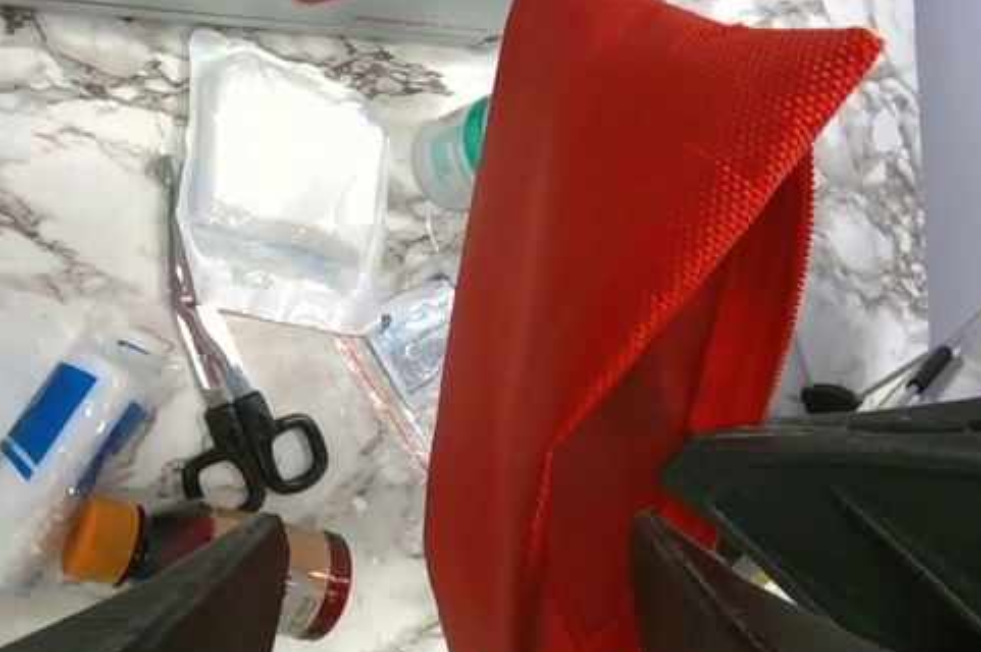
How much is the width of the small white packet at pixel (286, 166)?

9.3 centimeters

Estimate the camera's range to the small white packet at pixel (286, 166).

34.4 centimeters

